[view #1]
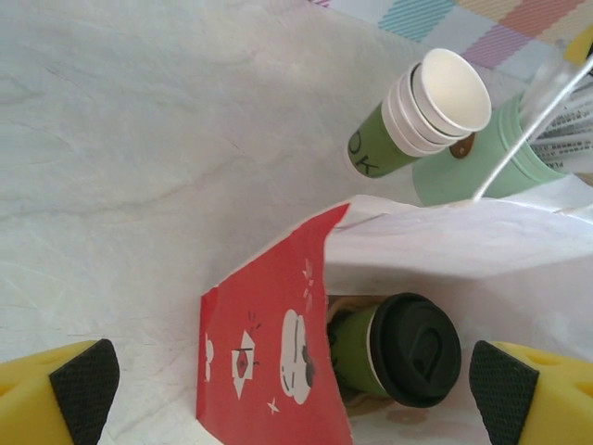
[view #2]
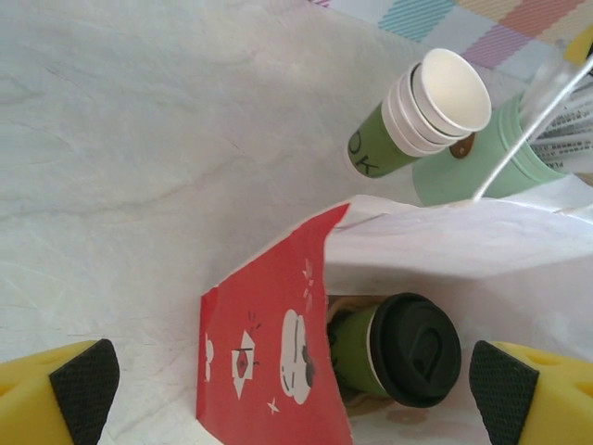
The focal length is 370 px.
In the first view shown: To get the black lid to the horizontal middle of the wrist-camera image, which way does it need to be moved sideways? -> left
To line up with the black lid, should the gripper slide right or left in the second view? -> right
